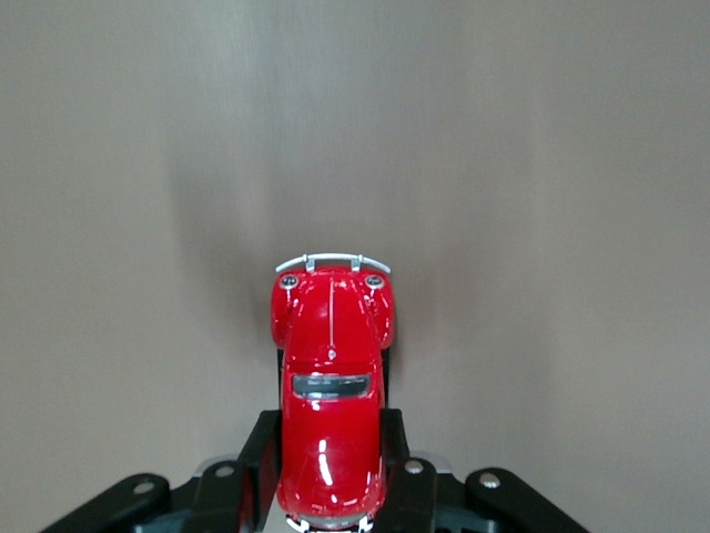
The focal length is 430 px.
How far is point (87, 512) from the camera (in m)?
0.100
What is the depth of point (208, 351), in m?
0.175
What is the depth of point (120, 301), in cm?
17.1
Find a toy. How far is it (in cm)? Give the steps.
Location: (331, 310)
Edges: (281, 393), (385, 393)
Span in the image = 385 − 281 = 104 px
Real span ≈ 3.5 cm
Distance = focal length × real span / span in the image = 430 × 3.5 / 104 = 14.5 cm
